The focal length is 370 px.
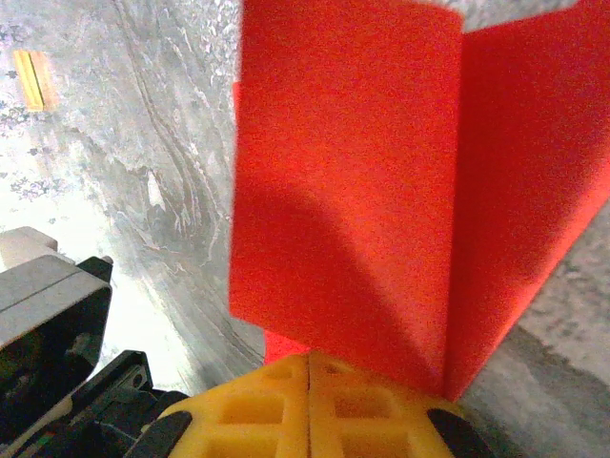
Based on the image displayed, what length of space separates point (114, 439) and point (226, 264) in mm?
75

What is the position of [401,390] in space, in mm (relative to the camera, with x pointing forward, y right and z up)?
(70, 18, -30)

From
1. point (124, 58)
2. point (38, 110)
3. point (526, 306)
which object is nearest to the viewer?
point (526, 306)

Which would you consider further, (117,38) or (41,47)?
(41,47)

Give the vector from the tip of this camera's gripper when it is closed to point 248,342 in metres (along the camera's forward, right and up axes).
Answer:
(0.038, -0.021, -0.004)

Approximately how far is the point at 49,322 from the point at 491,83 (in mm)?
111

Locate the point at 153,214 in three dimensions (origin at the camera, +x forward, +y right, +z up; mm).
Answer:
(184, -76, 8)

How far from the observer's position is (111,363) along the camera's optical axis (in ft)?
0.544

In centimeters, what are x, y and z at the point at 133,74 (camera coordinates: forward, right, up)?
(15.9, -7.4, 6.6)

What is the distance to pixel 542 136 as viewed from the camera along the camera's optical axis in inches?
1.71

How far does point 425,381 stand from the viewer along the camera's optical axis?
0.211 feet

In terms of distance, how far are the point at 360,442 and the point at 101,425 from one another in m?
0.116

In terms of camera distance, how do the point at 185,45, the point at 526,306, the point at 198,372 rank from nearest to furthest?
1. the point at 526,306
2. the point at 185,45
3. the point at 198,372

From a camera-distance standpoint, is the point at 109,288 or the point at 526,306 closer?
the point at 526,306

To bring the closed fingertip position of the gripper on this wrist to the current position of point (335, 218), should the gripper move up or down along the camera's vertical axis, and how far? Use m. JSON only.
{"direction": "up", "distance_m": 0.037}

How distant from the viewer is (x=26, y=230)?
136mm

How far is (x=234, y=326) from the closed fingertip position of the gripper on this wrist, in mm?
51

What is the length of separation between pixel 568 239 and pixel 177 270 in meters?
0.161

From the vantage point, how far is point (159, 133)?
0.495 ft

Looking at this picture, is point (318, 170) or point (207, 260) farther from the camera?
point (207, 260)

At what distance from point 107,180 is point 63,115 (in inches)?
5.50

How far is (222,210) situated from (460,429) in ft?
0.296

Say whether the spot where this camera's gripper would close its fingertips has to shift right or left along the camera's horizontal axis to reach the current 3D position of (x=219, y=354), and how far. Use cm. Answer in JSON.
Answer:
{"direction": "left", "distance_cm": 3.8}

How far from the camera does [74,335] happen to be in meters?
0.110

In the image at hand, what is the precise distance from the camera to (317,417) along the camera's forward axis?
0.062m

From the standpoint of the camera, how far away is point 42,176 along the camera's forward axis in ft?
1.986

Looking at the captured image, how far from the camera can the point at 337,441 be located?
5.6 centimetres
